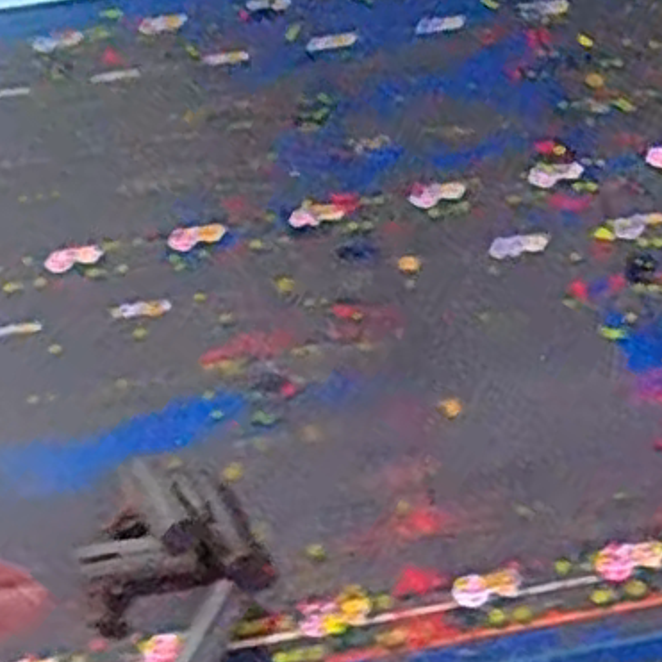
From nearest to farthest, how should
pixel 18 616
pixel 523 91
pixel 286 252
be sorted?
pixel 18 616 → pixel 286 252 → pixel 523 91

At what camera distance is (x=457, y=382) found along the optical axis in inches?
22.01

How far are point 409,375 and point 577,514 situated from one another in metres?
0.118

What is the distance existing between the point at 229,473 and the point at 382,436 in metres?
0.085

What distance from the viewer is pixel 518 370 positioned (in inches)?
22.20

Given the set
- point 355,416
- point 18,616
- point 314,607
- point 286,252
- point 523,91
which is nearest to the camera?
point 18,616

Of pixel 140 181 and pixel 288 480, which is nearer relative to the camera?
pixel 288 480

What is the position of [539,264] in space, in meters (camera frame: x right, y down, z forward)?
(0.124, -0.039, 0.603)

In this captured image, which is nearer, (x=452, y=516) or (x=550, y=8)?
(x=452, y=516)

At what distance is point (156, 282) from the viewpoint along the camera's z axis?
0.602 m

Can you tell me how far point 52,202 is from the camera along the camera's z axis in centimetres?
63.4

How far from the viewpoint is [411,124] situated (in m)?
0.661

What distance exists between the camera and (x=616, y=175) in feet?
2.081

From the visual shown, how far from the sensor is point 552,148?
0.649 metres

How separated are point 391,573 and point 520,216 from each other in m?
0.240

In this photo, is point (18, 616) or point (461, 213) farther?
point (461, 213)

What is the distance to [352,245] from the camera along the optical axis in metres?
0.614

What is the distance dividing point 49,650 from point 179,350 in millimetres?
180

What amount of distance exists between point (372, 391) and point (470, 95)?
231 millimetres

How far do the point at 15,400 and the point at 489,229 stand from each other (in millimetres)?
298

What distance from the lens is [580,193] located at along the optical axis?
628 millimetres

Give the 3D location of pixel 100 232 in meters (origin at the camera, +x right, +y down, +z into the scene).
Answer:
(-0.143, -0.061, 0.624)

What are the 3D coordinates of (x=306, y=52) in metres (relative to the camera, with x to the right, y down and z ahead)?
(-0.017, -0.193, 0.705)
